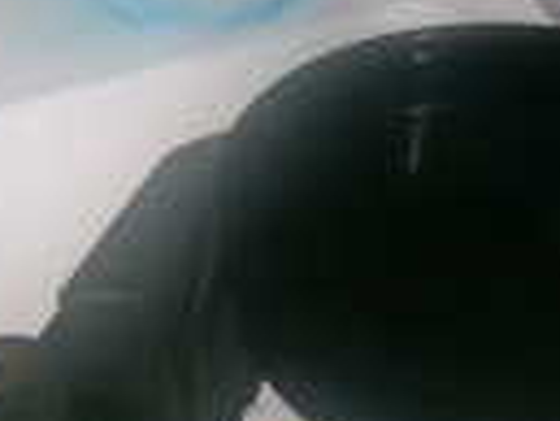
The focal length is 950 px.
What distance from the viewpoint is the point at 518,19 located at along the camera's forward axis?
210mm

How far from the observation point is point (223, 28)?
21.1 centimetres

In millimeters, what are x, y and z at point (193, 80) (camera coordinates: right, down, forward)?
(-17, -27, 201)

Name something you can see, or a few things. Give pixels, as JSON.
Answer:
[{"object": "cap", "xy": [540, 249]}]

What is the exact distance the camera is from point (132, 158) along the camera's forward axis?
0.621 ft

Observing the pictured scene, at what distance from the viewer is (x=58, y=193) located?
18.5 cm

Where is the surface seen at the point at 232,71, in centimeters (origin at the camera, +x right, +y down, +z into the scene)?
(-0.9, -2.9, 20.3)

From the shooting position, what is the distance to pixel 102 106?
19.8 cm

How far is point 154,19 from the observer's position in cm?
21.3

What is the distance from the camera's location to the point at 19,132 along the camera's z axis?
0.640 feet

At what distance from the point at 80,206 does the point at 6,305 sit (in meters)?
0.023

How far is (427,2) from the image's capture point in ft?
0.704

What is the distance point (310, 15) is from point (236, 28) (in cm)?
1.7

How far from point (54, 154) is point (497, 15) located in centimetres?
10.1
